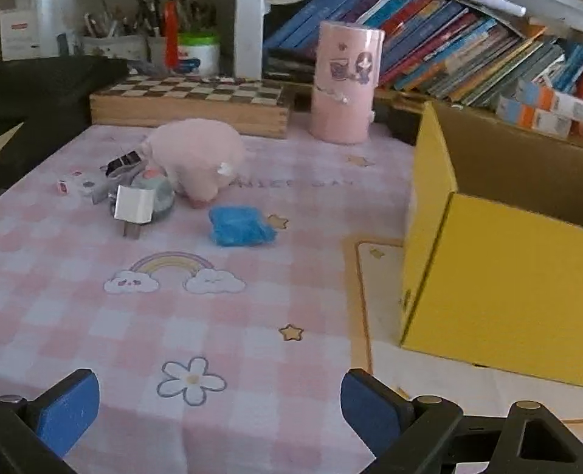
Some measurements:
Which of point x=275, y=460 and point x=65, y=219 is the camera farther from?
Point x=65, y=219

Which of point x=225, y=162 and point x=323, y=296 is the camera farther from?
Point x=225, y=162

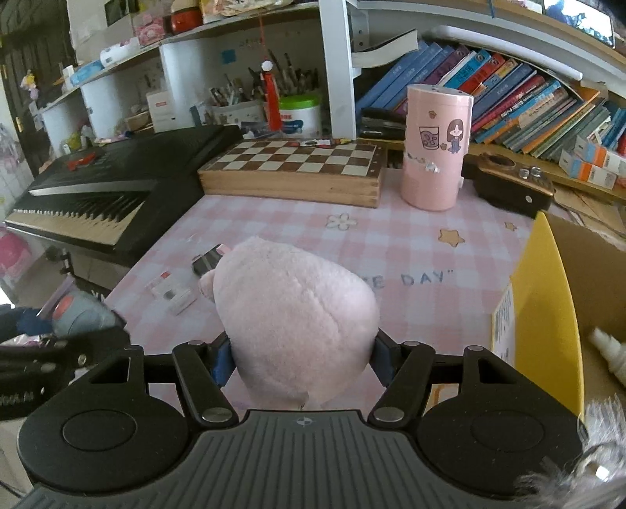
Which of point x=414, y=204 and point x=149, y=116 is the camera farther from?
Point x=149, y=116

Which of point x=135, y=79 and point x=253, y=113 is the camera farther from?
Point x=135, y=79

